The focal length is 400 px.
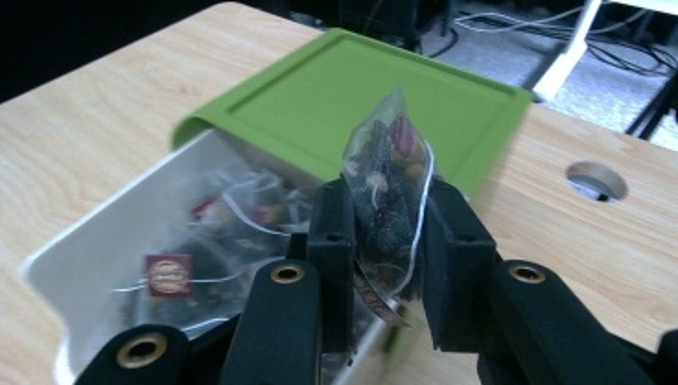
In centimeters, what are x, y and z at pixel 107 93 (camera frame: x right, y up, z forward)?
(-25.9, 11.2, 45.0)

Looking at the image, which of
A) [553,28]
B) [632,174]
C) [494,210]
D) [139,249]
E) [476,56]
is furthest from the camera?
[553,28]

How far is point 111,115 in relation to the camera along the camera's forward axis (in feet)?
1.384

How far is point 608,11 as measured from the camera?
1.699 metres

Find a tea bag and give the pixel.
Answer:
[384, 183]

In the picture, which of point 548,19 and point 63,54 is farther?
point 548,19

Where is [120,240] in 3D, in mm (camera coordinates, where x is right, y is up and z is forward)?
(-106, -23, 195)

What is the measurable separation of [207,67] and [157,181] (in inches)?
12.91

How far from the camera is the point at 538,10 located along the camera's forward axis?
188.1cm

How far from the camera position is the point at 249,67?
485 millimetres

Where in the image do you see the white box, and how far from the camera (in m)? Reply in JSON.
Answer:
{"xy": [93, 251], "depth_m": 0.185}

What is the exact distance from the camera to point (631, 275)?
0.929ft

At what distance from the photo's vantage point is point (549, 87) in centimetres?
147.0

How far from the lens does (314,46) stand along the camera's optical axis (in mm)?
254

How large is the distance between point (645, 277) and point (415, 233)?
0.282 metres

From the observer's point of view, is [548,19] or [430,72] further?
[548,19]

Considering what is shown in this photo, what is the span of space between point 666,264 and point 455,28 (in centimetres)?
177.8

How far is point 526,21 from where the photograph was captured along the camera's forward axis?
6.094 ft

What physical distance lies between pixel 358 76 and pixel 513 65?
5.275 feet
